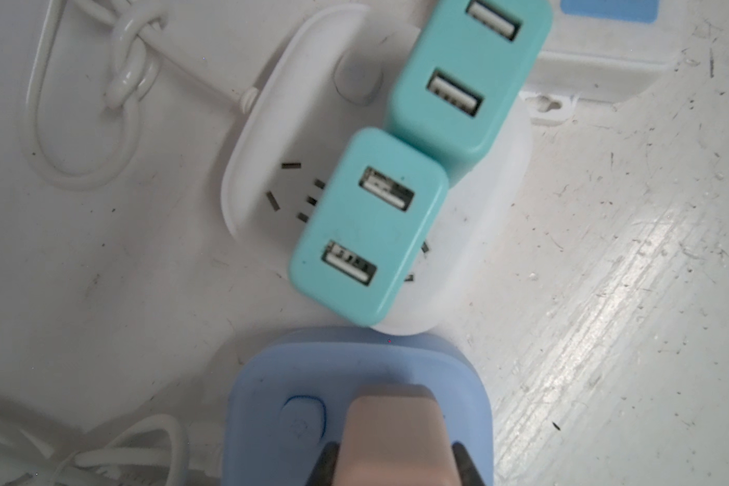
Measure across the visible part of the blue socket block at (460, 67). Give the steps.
Physical size: about 2.5 cm
Opposite edges: (415, 44), (516, 96)
Size in the image = sqrt((516 - 415)^2 + (96 - 44)^2) = 114 px
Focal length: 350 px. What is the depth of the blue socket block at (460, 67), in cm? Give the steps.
Distance from the camera = focal length * physical size / size in the image = 350 * 2.5 / 114 = 7.7 cm
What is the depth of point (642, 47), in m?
0.124
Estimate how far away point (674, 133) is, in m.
0.152
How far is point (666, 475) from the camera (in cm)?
15.1
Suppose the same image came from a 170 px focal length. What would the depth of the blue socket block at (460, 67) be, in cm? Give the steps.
Distance from the camera = focal length * physical size / size in the image = 170 * 2.5 / 114 = 3.7 cm
